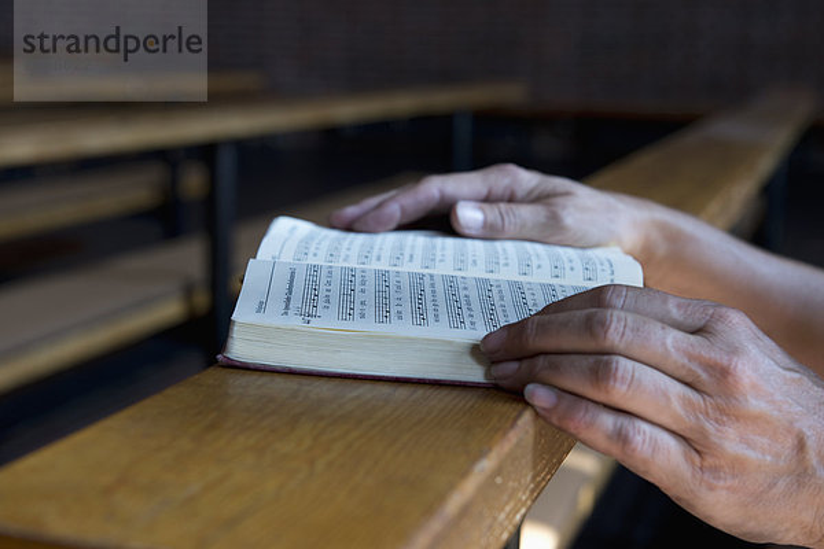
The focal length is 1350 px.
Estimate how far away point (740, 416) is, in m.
0.547
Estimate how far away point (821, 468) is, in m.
0.571
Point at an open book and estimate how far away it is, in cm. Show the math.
Position in the image: (398, 299)
Endpoints: (234, 316), (642, 275)
Apparent size = √((642 - 234)² + (316 - 275)²) = 410 px
Physical size ≈ 18.5 cm
Depth = focal length · physical size / apparent size = 1350 · 18.5 / 410 = 60.9 cm
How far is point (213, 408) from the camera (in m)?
0.532
